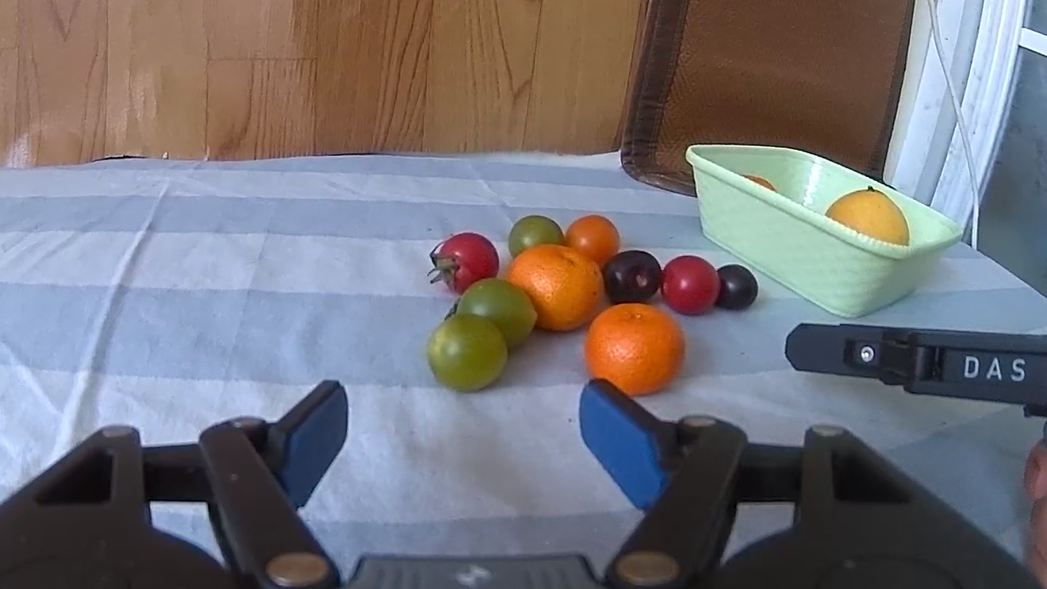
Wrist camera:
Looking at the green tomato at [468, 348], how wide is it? 27mm
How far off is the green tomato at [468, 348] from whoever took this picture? 204mm
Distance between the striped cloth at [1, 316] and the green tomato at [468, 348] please 211mm
